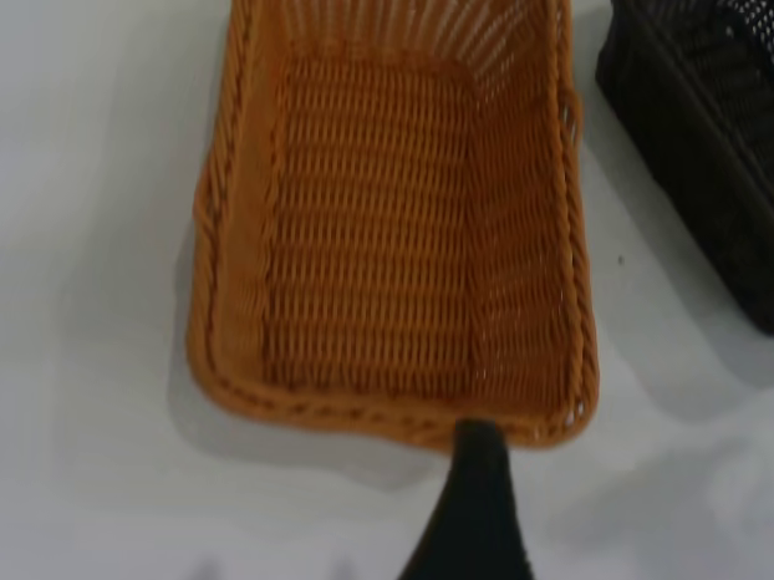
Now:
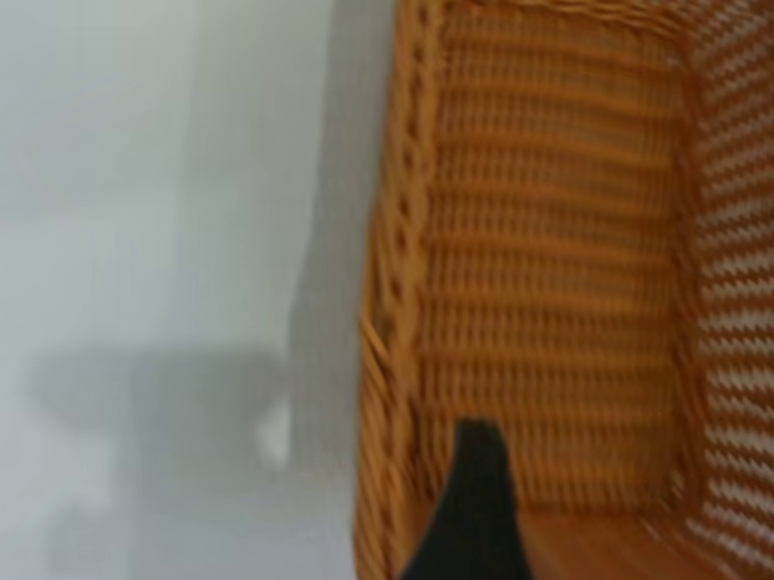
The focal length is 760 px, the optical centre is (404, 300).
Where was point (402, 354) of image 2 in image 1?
[225, 231]
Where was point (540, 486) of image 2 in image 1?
[363, 376]
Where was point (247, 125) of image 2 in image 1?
[146, 135]
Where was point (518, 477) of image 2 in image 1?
[346, 370]
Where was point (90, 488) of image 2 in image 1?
[19, 370]
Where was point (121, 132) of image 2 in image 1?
[55, 139]
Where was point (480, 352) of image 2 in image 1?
[317, 283]
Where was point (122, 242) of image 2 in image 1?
[52, 208]
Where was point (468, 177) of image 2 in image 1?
[308, 167]
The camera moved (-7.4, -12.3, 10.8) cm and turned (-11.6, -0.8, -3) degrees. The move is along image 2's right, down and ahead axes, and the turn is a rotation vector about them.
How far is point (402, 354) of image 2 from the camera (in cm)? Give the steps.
Match in image 1: (225, 231)
Lens distortion: small
Without the rotation = (225, 231) rotated by (11.6, 0.8, 3) degrees = (237, 62)
Disparity in y = 62 - 354 = -292 px
Pixels from centre = 62 - 300 = -238 px
Depth = (focal length * move down - pixels from centre * move ahead) / disparity = (760 * (-12.3) - (-238) * 10.8) / (-292) = (-9348 - (-2570.4)) / (-292) = -6777.6 / (-292) = 23.2 cm
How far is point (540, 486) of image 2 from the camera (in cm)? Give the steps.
Match in image 1: (363, 376)
Lens distortion: small
Without the rotation = (363, 376) rotated by (11.6, 0.8, 3) degrees = (374, 220)
Disparity in y = 220 - 486 = -266 px
Pixels from centre = 220 - 300 = -80 px
Depth = (focal length * move down - pixels from centre * move ahead) / disparity = (760 * (-12.3) - (-80) * 10.8) / (-266) = (-9348 - (-864)) / (-266) = -8484 / (-266) = 31.9 cm
